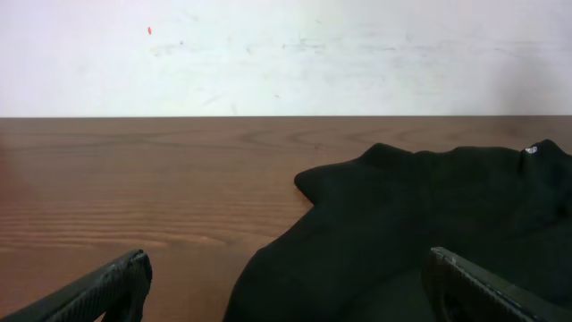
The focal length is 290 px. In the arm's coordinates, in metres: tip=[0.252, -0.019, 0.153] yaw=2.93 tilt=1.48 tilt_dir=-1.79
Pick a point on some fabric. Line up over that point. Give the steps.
Fabric: at (475, 200)
Spot straight below the gripper: below the picture
Error right in the picture ≈ 0.259 m
Error up in the picture ≈ 0.240 m
Picture right, in the arm's axes = (cos(yaw), sin(yaw)) = (cos(2.93), sin(2.93)) = (-0.978, 0.210)
Picture up, in the arm's axes = (-sin(yaw), cos(yaw)) = (-0.210, -0.978)
Move = error right · picture right + error up · picture up = 0.259 · (-0.978, 0.210) + 0.240 · (-0.210, -0.978) = (-0.304, -0.180) m
Goal = tip + move = (0.252, -0.019) + (-0.304, -0.180) = (-0.052, -0.199) m
Length of the move = √((-0.304)² + (-0.180)²) = 0.353 m
Lined up before moving (within 0.02 m)? 0.353 ≥ 0.02, so no
